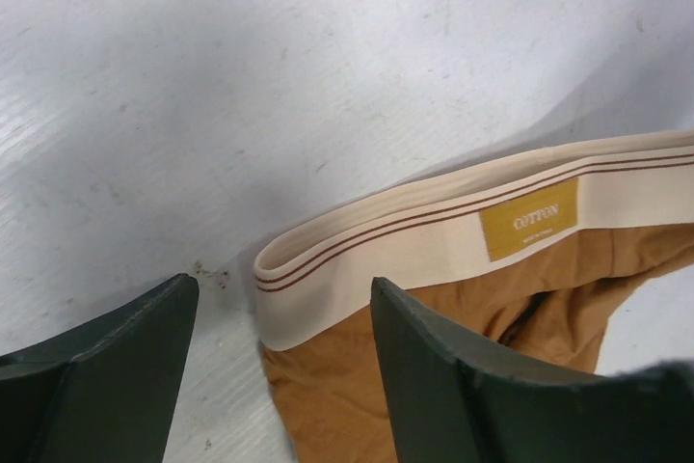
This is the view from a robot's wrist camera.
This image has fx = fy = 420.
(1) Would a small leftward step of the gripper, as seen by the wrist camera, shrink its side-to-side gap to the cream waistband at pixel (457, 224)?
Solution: No.
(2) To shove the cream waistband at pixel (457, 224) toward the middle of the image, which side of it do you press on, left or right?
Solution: Right.
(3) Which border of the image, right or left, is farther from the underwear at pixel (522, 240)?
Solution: Left.
